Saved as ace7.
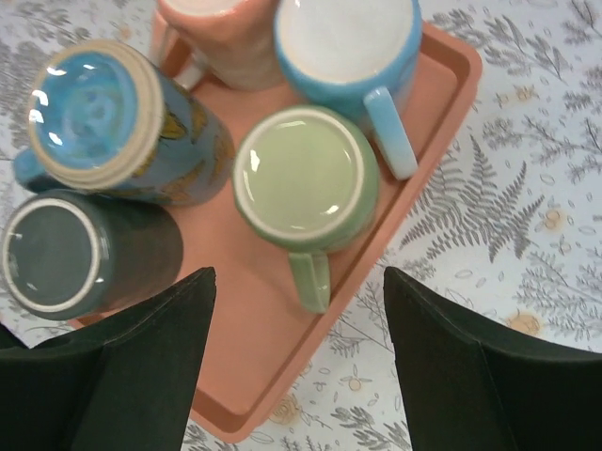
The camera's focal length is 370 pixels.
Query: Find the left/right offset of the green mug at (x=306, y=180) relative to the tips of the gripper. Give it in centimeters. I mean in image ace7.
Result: 0.4 cm to the right
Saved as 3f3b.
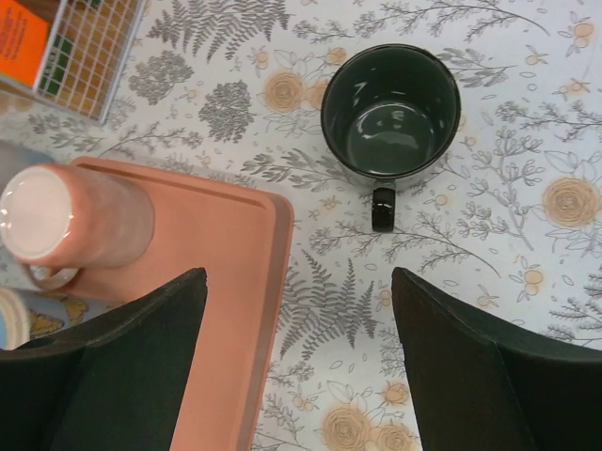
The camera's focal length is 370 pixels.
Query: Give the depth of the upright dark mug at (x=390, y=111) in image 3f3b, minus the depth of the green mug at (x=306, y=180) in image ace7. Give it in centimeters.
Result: 11.4 cm
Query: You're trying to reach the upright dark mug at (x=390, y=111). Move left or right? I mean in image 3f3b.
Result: right
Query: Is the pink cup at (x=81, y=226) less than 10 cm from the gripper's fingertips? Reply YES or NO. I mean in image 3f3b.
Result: NO
